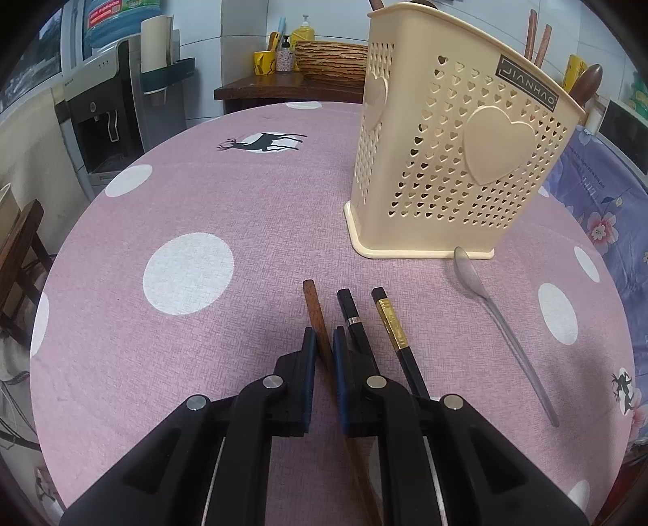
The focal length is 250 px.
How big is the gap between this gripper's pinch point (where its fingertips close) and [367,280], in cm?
5.0

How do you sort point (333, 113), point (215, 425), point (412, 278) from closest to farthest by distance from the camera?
1. point (215, 425)
2. point (412, 278)
3. point (333, 113)

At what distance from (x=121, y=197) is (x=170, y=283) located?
163 millimetres

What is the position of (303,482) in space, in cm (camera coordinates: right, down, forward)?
(-1.0, 9.9, 8.4)

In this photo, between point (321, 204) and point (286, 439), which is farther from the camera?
point (321, 204)

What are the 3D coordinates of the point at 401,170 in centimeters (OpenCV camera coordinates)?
(4.0, -5.2, 11.7)

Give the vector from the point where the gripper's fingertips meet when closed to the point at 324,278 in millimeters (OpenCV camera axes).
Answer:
(0, -30, 27)

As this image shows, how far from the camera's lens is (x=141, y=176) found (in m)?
0.224

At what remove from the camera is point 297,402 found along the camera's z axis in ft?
0.238

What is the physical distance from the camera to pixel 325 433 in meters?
0.101

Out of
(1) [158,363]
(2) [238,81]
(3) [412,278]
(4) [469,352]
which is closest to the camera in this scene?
(1) [158,363]

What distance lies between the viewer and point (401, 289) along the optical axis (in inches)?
6.21

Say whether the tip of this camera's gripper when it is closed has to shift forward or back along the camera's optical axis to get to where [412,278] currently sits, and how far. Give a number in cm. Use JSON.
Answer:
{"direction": "forward", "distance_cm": 3.4}

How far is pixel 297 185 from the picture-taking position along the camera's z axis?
0.218 m

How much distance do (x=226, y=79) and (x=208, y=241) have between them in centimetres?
77.4

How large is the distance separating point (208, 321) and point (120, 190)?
22.7cm

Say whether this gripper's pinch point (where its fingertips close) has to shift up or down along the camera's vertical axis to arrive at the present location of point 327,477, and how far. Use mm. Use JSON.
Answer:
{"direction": "down", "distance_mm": 62}

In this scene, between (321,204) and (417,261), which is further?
(321,204)

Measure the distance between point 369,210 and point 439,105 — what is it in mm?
76

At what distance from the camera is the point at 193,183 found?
21.4cm

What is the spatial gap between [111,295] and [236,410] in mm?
147

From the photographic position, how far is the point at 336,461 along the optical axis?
0.305 feet

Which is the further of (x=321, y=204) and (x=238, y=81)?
(x=238, y=81)

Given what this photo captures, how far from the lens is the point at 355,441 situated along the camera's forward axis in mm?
100

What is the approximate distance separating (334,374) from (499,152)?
15.2 cm

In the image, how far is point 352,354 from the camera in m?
0.096

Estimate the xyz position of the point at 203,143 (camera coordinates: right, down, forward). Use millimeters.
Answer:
(-163, -174, 274)
